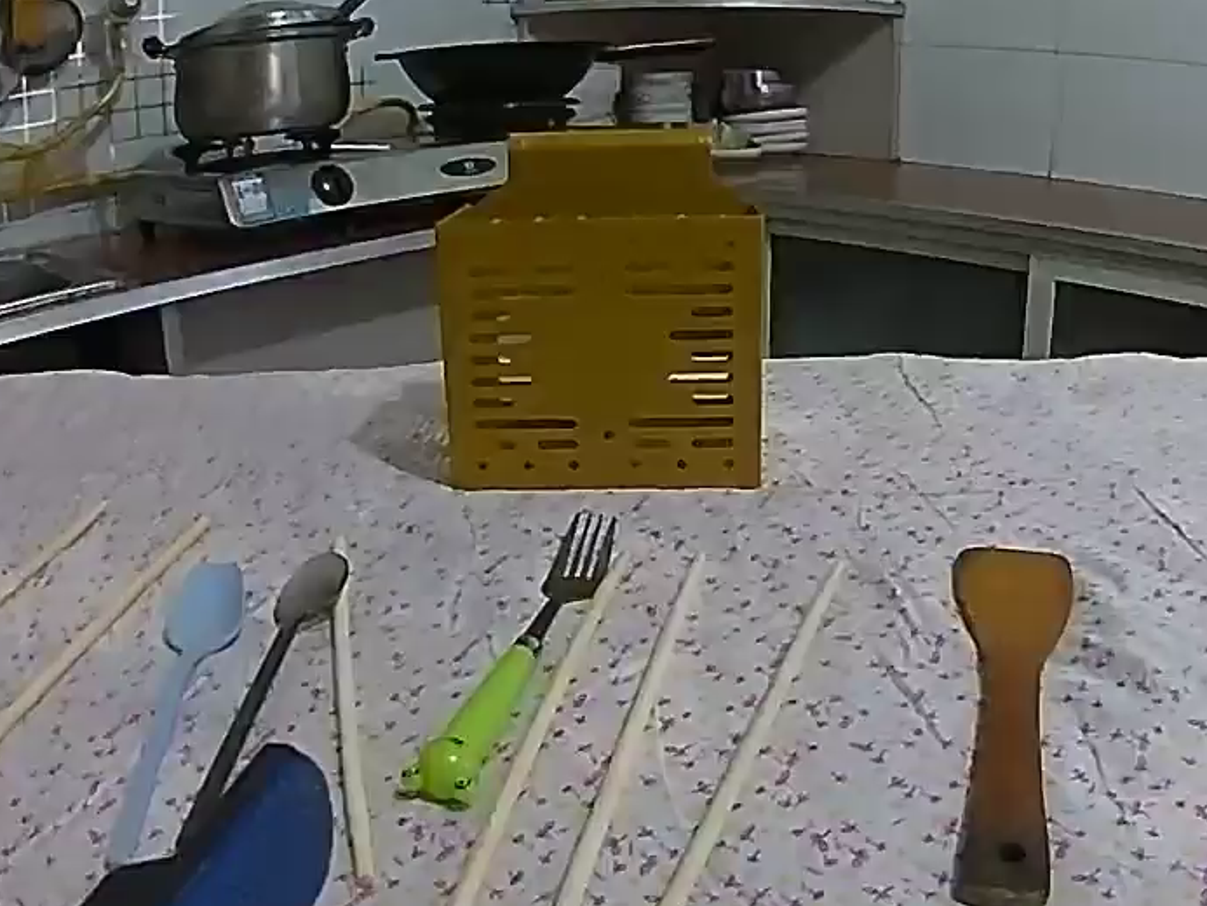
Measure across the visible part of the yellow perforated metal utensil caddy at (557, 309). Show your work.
Real size ≈ 15.1 cm
Edge pixels: (441, 309), (765, 309)
Size in pixels = 765 − 441 = 324 px
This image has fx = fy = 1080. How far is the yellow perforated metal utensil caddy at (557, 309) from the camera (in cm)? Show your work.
Distance = focal length × real size ÷ size in pixels = 1080 × 15.1 ÷ 324 = 50.3 cm
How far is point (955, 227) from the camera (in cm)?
142.6
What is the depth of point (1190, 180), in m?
1.739
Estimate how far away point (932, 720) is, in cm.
33.3
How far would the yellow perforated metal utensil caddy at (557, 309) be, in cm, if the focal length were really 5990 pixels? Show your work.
Distance = focal length × real size ÷ size in pixels = 5990 × 15.1 ÷ 324 = 279.2 cm
